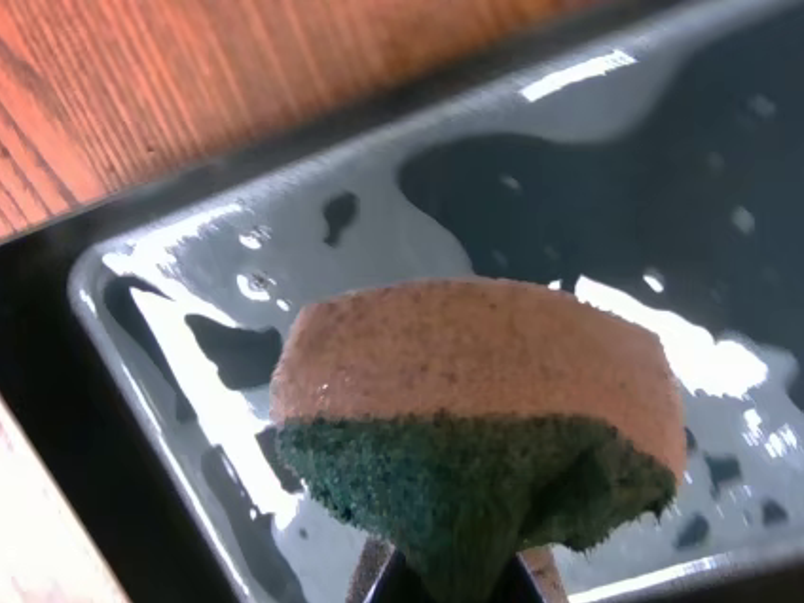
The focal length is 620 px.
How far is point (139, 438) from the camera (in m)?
0.201
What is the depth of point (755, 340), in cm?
18.0
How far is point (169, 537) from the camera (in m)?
0.204
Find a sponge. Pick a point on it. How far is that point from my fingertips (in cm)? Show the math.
Where the fingertips would meet: pixel (447, 560), depth ≈ 9.5 cm
Sponge: pixel (478, 414), depth ≈ 6.9 cm
Forward = object depth - fingertip depth = 6.9 - 9.5 = -2.6 cm
Right of the fingertips ≈ 0.4 cm
Down from the fingertips ≈ -2.6 cm
Straight-line distance = √(forward² + right² + down²) = √((-2.6)² + 0.4² + (-2.6)²) = 3.7 cm
